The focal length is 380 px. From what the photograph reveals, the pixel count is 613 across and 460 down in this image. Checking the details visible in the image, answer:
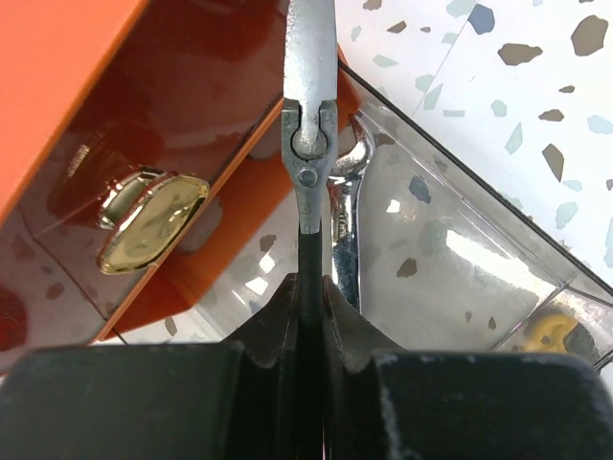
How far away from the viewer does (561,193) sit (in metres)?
0.18

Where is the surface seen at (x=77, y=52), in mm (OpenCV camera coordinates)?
(-50, -39, 79)

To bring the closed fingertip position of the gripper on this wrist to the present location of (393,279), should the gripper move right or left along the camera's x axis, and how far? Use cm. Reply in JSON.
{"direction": "right", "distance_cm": 4.4}

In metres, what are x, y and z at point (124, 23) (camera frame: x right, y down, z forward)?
(-0.038, -0.043, 0.075)

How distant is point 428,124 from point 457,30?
0.05 meters

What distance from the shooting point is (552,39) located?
0.596ft

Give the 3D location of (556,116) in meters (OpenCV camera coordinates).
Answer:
(0.119, -0.058, 0.182)

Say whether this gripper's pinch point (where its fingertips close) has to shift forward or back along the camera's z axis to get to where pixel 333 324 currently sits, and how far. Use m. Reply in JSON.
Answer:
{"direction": "back", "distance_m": 0.055}

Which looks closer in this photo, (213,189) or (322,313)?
(322,313)

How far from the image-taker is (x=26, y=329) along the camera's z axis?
122 mm

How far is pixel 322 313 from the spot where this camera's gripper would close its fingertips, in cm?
4.4

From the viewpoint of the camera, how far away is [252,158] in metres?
0.23

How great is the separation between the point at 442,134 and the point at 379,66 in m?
0.05

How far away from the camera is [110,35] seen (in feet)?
0.25

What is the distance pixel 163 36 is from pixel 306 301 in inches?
2.88

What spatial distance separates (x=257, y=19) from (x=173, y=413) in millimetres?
101

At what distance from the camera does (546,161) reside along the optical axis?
183 millimetres

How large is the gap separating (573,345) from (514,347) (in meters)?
0.03

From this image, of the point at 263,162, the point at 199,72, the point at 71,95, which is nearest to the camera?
the point at 71,95

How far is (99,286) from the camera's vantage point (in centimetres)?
13.6

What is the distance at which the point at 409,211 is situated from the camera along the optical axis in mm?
202

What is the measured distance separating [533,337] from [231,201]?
18.0cm

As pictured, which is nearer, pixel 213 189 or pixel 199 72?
pixel 199 72

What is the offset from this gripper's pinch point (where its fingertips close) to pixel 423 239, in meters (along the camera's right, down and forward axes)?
(0.060, -0.016, 0.051)

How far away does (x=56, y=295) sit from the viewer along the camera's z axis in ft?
0.39

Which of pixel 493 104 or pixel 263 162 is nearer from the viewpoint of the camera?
pixel 493 104

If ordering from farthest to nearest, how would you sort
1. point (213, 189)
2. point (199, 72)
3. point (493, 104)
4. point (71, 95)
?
point (493, 104) > point (213, 189) > point (199, 72) > point (71, 95)
